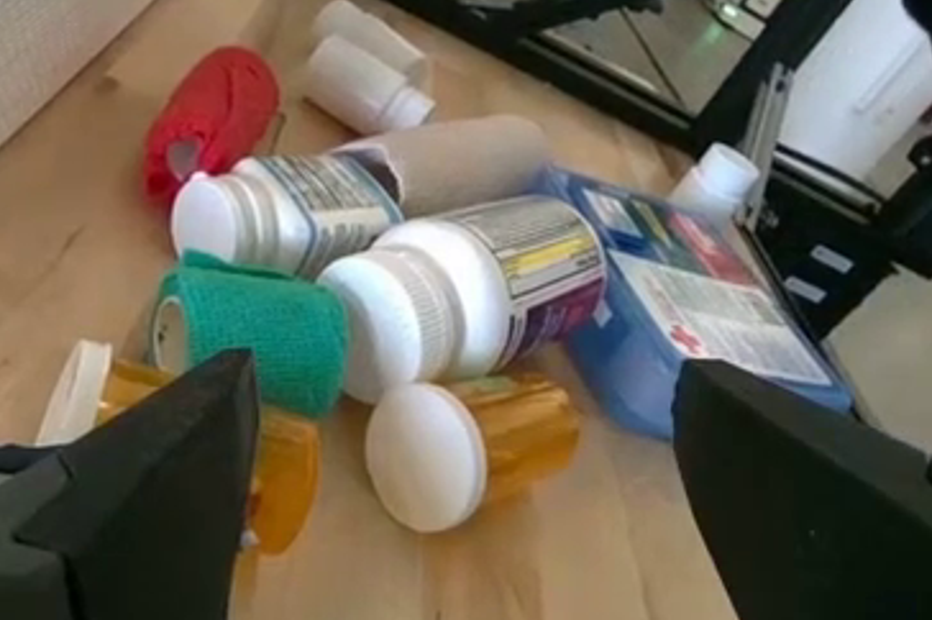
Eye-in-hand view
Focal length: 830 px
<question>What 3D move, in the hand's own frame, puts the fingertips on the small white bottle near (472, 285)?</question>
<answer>Right 1.5 centimeters, down 4.8 centimeters and forward 14.8 centimeters.</answer>
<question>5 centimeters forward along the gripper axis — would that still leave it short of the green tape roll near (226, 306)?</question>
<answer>Yes.</answer>
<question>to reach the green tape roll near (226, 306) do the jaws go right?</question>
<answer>No.</answer>
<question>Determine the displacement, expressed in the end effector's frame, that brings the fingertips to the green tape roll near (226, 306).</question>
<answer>Left 5.6 centimeters, down 3.9 centimeters and forward 11.1 centimeters.</answer>
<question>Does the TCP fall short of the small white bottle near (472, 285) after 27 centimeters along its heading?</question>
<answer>No.</answer>
